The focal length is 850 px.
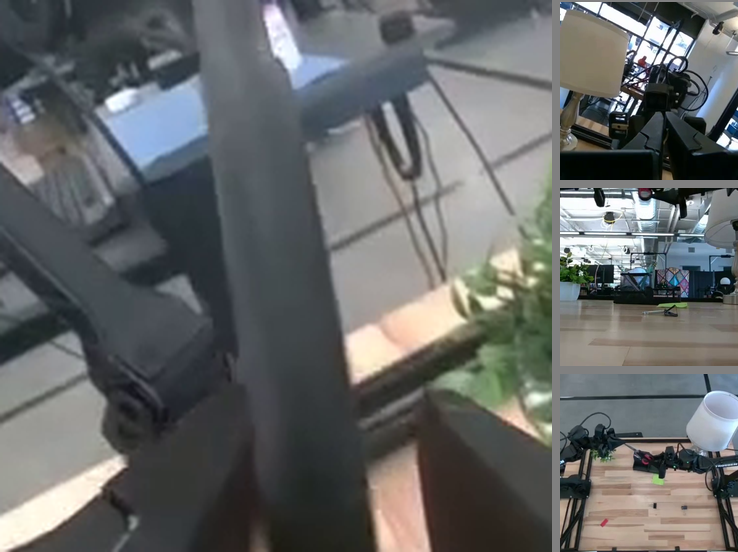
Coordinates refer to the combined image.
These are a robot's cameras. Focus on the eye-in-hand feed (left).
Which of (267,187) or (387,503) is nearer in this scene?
(267,187)

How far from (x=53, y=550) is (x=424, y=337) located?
26.06 inches

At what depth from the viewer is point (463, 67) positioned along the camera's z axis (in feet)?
13.989

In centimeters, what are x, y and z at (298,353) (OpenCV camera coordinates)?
(0.2, 0.8, 8.6)

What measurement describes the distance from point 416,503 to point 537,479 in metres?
0.500

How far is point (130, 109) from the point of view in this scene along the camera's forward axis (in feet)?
4.429

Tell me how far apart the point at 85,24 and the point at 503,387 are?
11.15 inches

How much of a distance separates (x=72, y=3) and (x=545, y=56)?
12.585ft

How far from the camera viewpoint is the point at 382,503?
0.569 metres

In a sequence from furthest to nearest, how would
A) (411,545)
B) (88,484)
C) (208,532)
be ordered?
(88,484)
(411,545)
(208,532)

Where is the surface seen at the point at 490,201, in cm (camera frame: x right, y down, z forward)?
(71.6, -25.1, 288.3)

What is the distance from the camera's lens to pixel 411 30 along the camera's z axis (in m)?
1.058

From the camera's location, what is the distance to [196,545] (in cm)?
6.6

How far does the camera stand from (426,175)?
1487 mm

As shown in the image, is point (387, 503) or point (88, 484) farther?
point (88, 484)

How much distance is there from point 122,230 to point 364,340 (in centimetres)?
44.8

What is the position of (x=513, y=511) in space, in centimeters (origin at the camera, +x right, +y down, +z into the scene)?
(2.1, 2.1, 7.6)

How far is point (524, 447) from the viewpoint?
0.086m

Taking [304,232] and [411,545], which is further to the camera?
[411,545]

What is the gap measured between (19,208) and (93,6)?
0.213 m

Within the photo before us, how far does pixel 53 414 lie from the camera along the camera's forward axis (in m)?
2.848

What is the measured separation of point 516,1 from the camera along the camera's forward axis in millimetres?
4659

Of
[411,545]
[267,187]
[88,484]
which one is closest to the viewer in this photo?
[267,187]
